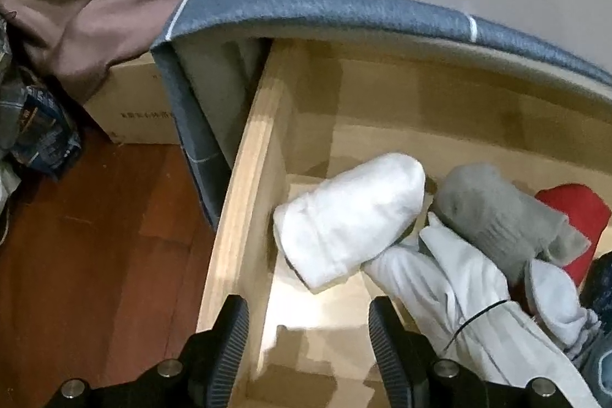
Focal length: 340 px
Lengthwise, the white cloth at (341, 223) comes in at around 8.9 cm.
A grasp on the white cloth at (341, 223) requires a jaw opening of about 5.1 cm.
Along the camera's viewing axis, the wooden drawer is 26.5 cm out.
Looking at the cardboard box at (130, 107) and the white cloth at (341, 223), the one further back is the cardboard box.
The Euclidean distance from the cardboard box at (130, 107) to the wooden drawer at (329, 107) measures 42.8 cm.
